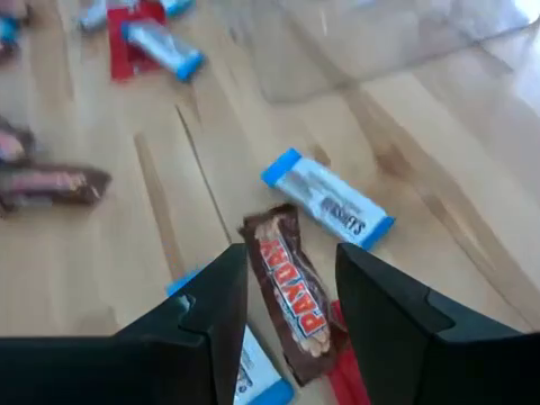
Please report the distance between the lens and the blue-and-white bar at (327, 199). Approx. 23 centimetres
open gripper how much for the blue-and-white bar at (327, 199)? Approx. 3 centimetres
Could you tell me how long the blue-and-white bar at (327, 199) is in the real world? Approx. 9 centimetres
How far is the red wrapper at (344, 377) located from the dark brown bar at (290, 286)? Approx. 5 centimetres
